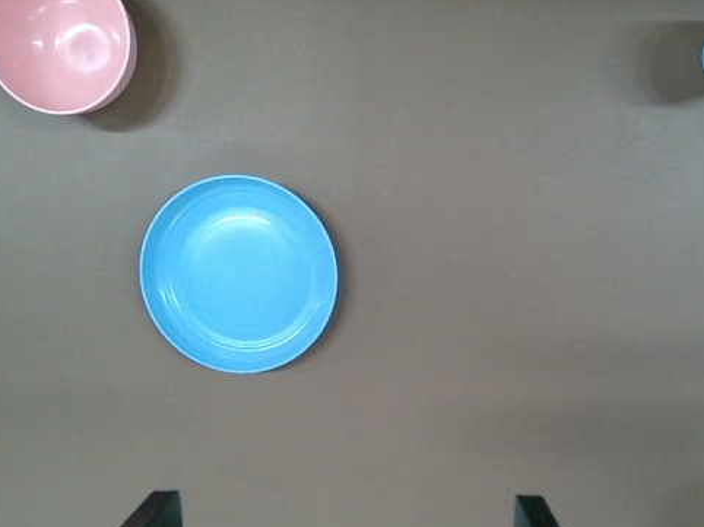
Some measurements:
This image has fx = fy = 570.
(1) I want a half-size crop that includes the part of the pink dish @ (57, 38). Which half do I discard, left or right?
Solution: right
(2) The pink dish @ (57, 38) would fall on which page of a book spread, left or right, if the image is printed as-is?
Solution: left
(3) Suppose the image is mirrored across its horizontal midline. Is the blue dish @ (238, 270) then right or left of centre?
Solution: left
